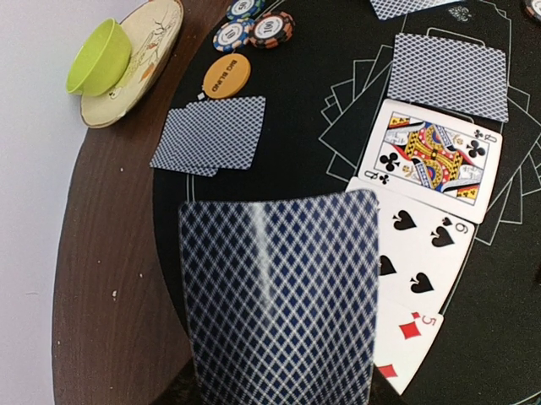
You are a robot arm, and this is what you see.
Is the point at x=368, y=209 nearer to the point the photo was taken from than the point at x=82, y=176? True or false? True
Identify the one closer to the camera: the point at x=286, y=77 or the point at x=500, y=365. The point at x=500, y=365
distance from camera to the point at x=274, y=322? Roughly is fine. About 64 mm
